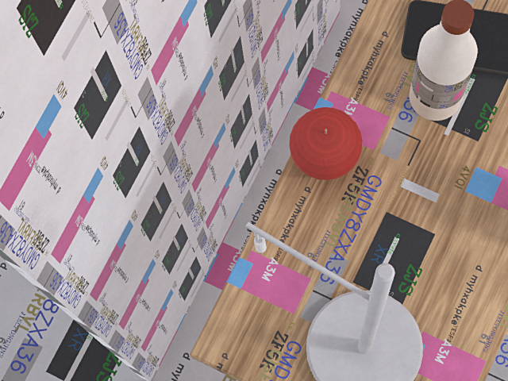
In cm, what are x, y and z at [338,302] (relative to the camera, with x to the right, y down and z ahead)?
(9.2, 12.1, 131.7)

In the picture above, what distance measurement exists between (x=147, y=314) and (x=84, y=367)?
1.142 ft

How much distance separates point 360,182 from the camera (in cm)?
136.6

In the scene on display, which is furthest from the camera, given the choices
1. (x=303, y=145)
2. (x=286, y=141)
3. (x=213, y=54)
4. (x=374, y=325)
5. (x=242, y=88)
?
(x=286, y=141)

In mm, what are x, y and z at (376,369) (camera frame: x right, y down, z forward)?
(131, 191, 1295)

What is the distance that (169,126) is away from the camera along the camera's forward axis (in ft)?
4.86

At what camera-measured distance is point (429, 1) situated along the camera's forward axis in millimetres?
1413

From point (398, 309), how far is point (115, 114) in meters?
0.37

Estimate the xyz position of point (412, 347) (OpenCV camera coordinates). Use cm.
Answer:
(17.0, 16.8, 130.0)

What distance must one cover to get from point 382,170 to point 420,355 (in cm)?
21.4

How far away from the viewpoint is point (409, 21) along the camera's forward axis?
4.615 ft

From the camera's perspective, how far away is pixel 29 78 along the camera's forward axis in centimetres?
99.4

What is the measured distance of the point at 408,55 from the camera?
4.578ft

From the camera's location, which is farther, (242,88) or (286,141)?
(286,141)

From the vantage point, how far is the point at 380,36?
1.41 meters

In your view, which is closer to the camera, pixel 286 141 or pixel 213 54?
pixel 213 54

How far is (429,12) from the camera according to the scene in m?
1.41

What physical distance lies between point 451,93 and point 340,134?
0.13 m

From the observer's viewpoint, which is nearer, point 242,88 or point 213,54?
point 213,54

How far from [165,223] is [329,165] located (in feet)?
1.43

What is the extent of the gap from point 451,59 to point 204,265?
0.97 m

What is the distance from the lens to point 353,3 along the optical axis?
7.536 ft

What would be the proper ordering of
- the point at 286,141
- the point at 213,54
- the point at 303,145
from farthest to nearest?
1. the point at 286,141
2. the point at 213,54
3. the point at 303,145
